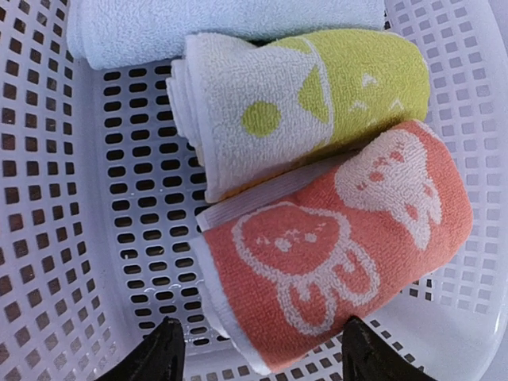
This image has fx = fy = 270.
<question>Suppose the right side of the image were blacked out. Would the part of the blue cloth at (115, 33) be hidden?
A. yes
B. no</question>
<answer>B</answer>
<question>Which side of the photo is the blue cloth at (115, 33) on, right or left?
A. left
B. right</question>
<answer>A</answer>
